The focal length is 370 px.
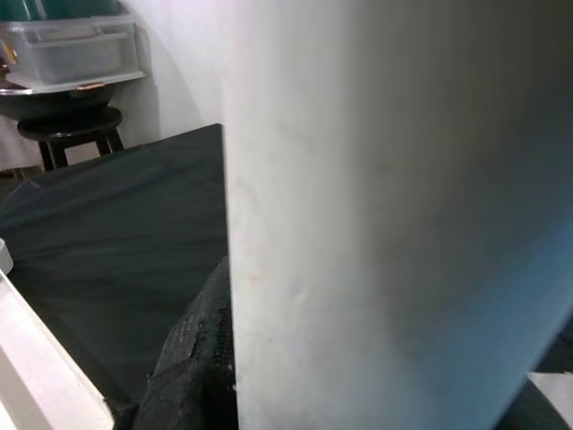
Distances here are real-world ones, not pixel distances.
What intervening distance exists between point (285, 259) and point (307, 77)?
0.097 feet

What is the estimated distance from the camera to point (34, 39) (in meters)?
0.756

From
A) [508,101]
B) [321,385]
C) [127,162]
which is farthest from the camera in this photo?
[127,162]

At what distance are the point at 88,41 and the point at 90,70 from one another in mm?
60

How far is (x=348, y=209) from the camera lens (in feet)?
0.180

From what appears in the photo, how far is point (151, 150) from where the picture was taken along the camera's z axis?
797 mm

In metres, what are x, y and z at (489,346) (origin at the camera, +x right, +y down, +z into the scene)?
(0.033, 0.023, 0.061)

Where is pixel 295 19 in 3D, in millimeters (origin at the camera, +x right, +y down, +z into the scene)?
(1, -39, 75)

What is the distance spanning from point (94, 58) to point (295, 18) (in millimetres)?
928

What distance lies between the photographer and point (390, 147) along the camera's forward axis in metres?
0.046

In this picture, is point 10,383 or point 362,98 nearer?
point 362,98

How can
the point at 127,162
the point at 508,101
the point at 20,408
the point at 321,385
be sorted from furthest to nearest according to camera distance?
the point at 127,162 > the point at 20,408 > the point at 321,385 > the point at 508,101

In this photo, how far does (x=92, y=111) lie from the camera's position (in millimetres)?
885

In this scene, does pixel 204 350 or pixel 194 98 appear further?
pixel 194 98

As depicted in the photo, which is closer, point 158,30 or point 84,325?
point 84,325

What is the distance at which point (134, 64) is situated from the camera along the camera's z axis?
2.859 feet

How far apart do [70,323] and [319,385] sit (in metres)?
0.438

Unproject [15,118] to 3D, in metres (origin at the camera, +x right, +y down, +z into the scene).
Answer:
(-0.630, -0.210, 0.824)

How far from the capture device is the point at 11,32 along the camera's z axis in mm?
745

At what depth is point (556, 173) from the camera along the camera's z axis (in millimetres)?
42

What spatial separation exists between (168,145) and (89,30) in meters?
0.308

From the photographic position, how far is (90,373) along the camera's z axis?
35.8 centimetres

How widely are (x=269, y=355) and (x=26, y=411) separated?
38.1cm
